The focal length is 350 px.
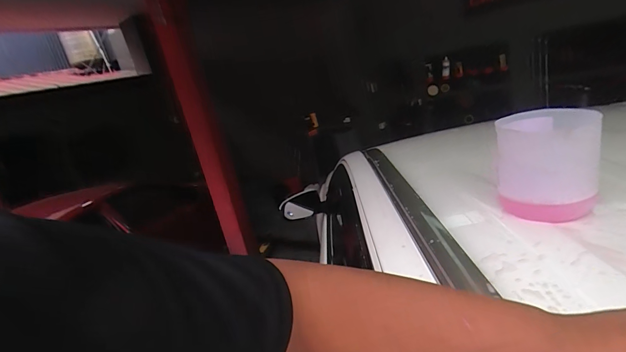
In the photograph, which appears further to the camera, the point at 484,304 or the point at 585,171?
the point at 585,171

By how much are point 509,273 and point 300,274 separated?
342 mm

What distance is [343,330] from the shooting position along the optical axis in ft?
0.985

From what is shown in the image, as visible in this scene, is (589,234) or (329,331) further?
(589,234)

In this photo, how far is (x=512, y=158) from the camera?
1.975 ft

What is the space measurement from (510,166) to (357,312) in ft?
1.508

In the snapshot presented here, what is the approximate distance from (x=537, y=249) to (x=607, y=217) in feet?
0.455

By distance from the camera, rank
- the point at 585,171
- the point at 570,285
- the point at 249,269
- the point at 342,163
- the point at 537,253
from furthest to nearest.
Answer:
1. the point at 342,163
2. the point at 585,171
3. the point at 537,253
4. the point at 570,285
5. the point at 249,269

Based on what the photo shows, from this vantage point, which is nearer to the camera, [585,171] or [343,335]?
[343,335]

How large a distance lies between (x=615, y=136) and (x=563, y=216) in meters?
0.505

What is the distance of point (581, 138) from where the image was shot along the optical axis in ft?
1.811

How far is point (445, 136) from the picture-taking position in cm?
129.7

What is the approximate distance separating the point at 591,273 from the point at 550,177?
0.650 ft

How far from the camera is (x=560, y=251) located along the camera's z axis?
19.51 inches

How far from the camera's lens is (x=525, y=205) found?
1.946ft

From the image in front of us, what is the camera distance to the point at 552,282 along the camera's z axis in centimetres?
45.4

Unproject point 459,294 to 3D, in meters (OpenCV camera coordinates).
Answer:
(0.137, 0.110, 0.324)

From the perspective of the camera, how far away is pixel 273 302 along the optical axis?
0.277m

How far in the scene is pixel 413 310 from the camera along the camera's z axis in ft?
0.988

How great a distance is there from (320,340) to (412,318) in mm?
81

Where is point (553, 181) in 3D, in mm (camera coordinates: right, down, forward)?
(413, 9, 595)

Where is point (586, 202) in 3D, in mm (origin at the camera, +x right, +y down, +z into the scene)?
(429, 41, 545)

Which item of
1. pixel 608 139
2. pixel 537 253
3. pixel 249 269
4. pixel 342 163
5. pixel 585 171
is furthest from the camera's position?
pixel 342 163
